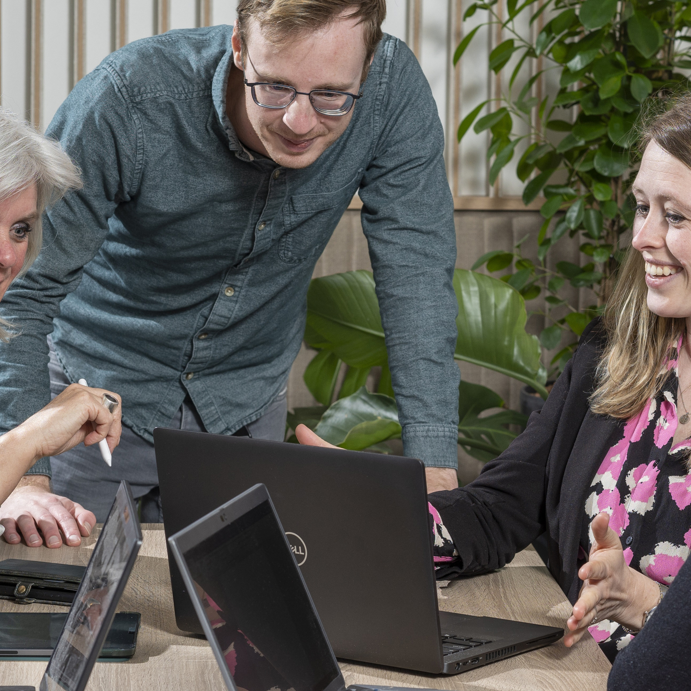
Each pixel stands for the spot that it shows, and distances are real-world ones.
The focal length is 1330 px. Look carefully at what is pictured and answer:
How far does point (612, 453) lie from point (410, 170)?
67 cm

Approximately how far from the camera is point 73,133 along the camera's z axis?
2151 mm

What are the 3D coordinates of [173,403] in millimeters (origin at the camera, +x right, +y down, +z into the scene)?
(-309, 103, 2380)

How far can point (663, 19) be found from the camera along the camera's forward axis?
3631 millimetres

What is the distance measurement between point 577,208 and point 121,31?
139 centimetres

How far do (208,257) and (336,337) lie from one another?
116cm

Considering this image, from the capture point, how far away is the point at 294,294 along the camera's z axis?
248 cm

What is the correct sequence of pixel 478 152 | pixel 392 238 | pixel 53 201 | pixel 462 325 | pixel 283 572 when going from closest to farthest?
1. pixel 283 572
2. pixel 53 201
3. pixel 392 238
4. pixel 462 325
5. pixel 478 152

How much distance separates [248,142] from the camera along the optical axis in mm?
2178

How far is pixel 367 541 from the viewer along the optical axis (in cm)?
145

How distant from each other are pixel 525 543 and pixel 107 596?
102cm

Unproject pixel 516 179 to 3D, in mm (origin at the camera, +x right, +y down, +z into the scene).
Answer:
(499, -487, 3937)

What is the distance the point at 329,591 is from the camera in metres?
1.49

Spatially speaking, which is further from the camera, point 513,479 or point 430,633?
point 513,479

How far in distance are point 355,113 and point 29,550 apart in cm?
91

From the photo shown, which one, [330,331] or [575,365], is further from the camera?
[330,331]

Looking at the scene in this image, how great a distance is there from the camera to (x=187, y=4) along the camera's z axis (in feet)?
12.5

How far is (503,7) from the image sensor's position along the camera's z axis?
154 inches

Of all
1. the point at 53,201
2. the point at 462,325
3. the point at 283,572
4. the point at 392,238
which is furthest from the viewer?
the point at 462,325

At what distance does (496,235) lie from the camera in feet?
13.0

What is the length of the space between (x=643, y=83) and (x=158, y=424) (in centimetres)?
179

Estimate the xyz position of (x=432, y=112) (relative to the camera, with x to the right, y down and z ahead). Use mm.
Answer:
(157, -420, 2412)

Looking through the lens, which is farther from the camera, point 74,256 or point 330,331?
point 330,331
